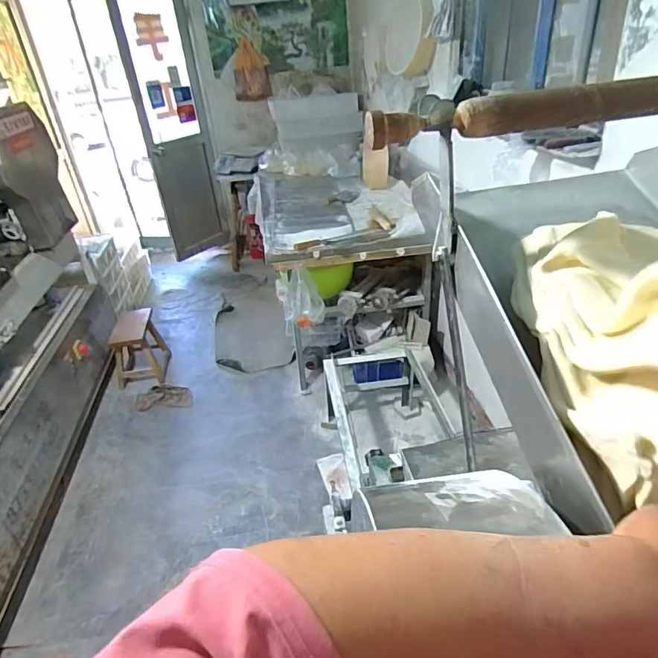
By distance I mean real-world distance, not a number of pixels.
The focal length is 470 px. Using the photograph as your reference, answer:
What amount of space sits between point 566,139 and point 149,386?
2064 millimetres

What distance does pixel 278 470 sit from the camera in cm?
183.0

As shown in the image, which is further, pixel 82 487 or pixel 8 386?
pixel 82 487

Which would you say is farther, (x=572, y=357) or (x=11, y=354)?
(x=11, y=354)

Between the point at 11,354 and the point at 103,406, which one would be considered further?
the point at 103,406

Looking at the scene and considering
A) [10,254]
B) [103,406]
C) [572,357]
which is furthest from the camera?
[103,406]

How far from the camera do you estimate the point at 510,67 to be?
4.941ft

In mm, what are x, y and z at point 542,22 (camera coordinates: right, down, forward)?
(590, -848, 1292)

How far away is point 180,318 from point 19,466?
134.5 cm

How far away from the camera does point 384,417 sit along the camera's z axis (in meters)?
1.969

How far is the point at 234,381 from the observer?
2.138m

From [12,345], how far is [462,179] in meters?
1.703

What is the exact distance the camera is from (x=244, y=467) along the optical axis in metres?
1.836

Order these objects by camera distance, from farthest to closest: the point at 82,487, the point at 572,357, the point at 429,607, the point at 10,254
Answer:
the point at 10,254 > the point at 82,487 > the point at 572,357 > the point at 429,607

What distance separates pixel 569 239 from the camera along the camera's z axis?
42.6 centimetres

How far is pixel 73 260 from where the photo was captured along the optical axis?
2.167 meters

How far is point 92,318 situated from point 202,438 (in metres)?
0.820

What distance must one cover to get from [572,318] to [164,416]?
1.927 metres

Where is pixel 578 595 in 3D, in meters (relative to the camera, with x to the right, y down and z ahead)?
(0.112, 0.120, 0.209)

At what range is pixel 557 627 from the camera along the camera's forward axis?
0.662ft

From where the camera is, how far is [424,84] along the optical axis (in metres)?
1.893

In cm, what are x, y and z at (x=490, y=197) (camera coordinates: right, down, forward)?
(20.0, -16.3, 57.9)

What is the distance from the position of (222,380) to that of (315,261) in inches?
30.44
